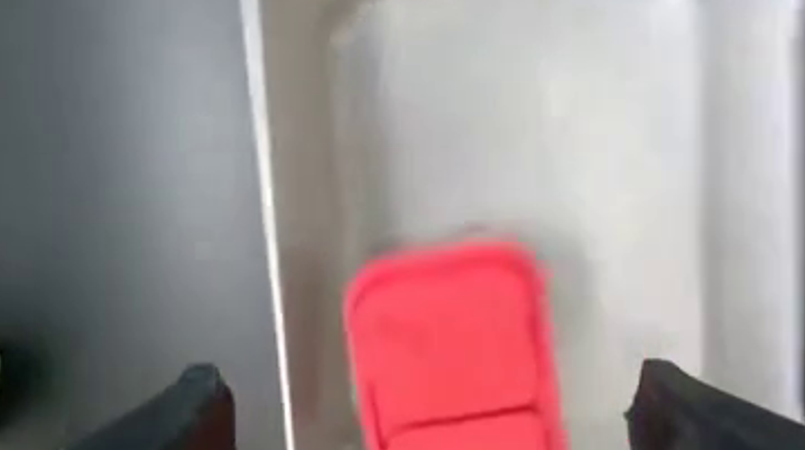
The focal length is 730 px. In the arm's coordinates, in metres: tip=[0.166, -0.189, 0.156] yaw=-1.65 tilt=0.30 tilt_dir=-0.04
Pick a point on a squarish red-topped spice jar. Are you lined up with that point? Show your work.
Squarish red-topped spice jar: at (456, 379)
Going straight down, the gripper lands at: (411, 345)
Error right in the picture ≈ 0.011 m
Error up in the picture ≈ -0.008 m
Picture right, in the arm's axes = (cos(yaw), sin(yaw)) = (cos(-1.65), sin(-1.65)) = (-0.079, -0.997)
Picture up, in the arm's axes = (-sin(yaw), cos(yaw)) = (0.997, -0.079)
Move = error right × picture right + error up × picture up = 0.011 × (-0.079, -0.997) + (-0.008) × (0.997, -0.079) = (-0.009, -0.010) m
Target = tip + move = (0.166, -0.189) + (-0.009, -0.010) = (0.157, -0.199) m
Length of the move = √((-0.009)² + (-0.010)²) = 0.013 m
Lined up (within 0.02 m)? 0.013 < 0.02, so yes
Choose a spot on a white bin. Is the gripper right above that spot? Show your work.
White bin: at (310, 133)
Going straight down, the gripper lands at: (411, 345)
Error right in the picture ≈ -0.030 m
Error up in the picture ≈ 0.060 m
Picture right, in the arm's axes = (cos(yaw), sin(yaw)) = (cos(-1.65), sin(-1.65)) = (-0.079, -0.997)
Picture up, in the arm's axes = (-sin(yaw), cos(yaw)) = (0.997, -0.079)
Move = error right × picture right + error up × picture up = -0.030 × (-0.079, -0.997) + 0.060 × (0.997, -0.079) = (0.062, 0.025) m
Target = tip + move = (0.166, -0.189) + (0.062, 0.025) = (0.228, -0.164) m
Length of the move = √(0.062² + 0.025²) = 0.067 m
Lined up (within 0.02 m)? 0.067 ≥ 0.02, so no
